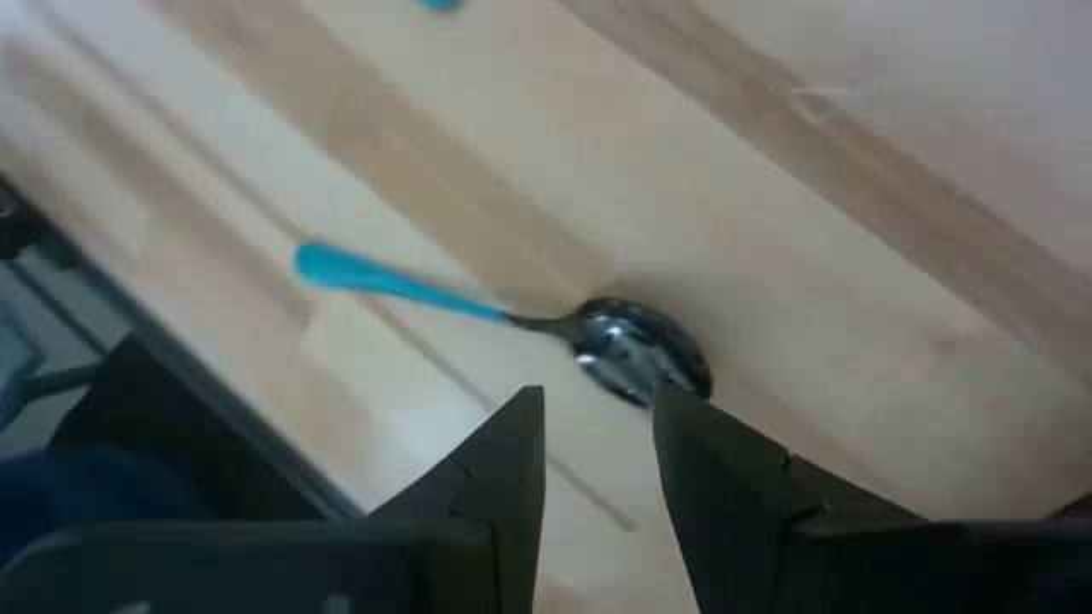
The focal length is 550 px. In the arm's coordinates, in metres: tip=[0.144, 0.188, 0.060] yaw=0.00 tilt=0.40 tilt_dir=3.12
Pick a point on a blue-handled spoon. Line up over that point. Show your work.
Blue-handled spoon: pixel (635, 350)
Spot straight below the gripper: (677, 285)
Error right in the picture ≈ -0.011 m
Error up in the picture ≈ -0.022 m
Picture right, in the arm's axes = (cos(yaw), sin(yaw)) = (cos(0.00), sin(0.00)) = (1.000, 0.000)
Picture up, in the arm's axes = (-sin(yaw), cos(yaw)) = (0.000, 1.000)
Move = error right × picture right + error up × picture up = -0.011 × (1.000, 0.000) + (-0.022) × (0.000, 1.000) = (-0.011, -0.022) m
New position = tip + move = (0.144, 0.188) + (-0.011, -0.022) = (0.133, 0.166) m
Distance to move = √((-0.011)² + (-0.022)²) = 0.025 m
Lined up before the move (within 0.02 m)? 0.025 ≥ 0.02, so no
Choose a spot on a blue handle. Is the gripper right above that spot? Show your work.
Blue handle: pixel (331, 266)
Spot straight below the gripper: (677, 285)
Error right in the picture ≈ -0.144 m
Error up in the picture ≈ -0.009 m (measured parallel to the ground, though from here the point appears above the landing spot)
Picture right, in the arm's axes = (cos(yaw), sin(yaw)) = (cos(0.00), sin(0.00)) = (1.000, 0.000)
Picture up, in the arm's axes = (-sin(yaw), cos(yaw)) = (0.000, 1.000)
Move = error right × picture right + error up × picture up = -0.144 × (1.000, 0.000) + (-0.009) × (0.000, 1.000) = (-0.144, -0.009) m
New position = tip + move = (0.144, 0.188) + (-0.144, -0.009) = (0.000, 0.179) m
Distance to move = √((-0.144)² + (-0.009)²) = 0.144 m
Lined up (within 0.02 m)? 0.144 ≥ 0.02, so no
